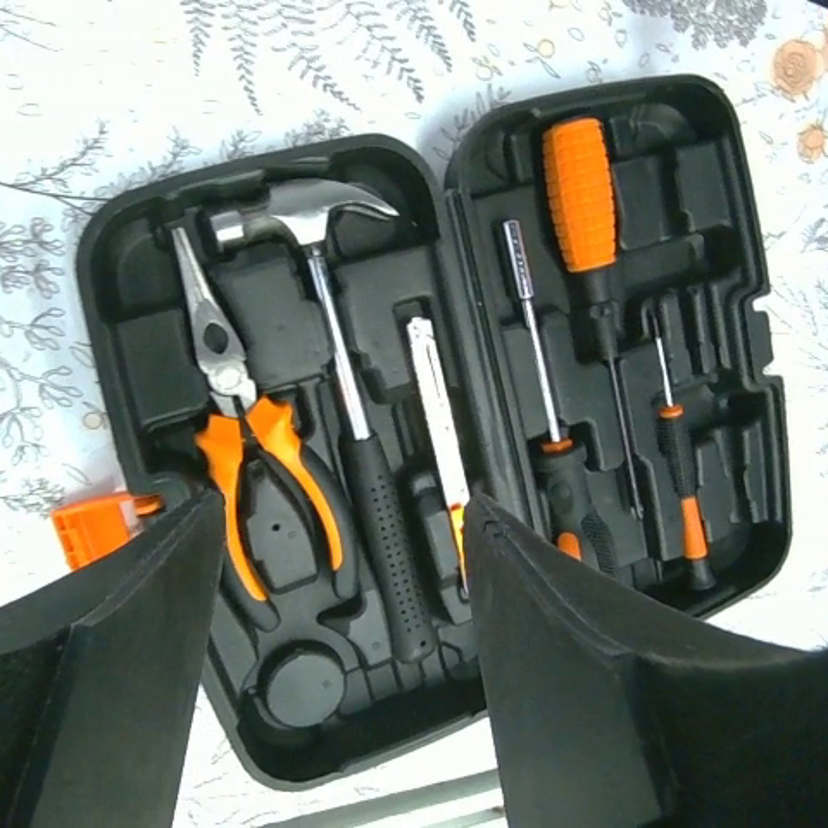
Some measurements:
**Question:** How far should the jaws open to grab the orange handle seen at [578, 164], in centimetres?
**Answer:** The orange handle seen at [578, 164]: about 2.7cm.

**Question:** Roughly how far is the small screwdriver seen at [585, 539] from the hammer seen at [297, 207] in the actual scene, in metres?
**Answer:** Roughly 0.191m.

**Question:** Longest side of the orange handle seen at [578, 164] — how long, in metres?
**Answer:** Around 0.062m, longest side.

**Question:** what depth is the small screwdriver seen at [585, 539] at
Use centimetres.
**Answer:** Roughly 30.4cm from the viewpoint.

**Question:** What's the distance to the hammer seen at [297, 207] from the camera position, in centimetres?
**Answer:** Approximately 25.6cm.

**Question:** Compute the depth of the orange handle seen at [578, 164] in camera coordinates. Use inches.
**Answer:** The orange handle seen at [578, 164] sits about 11.0in away.

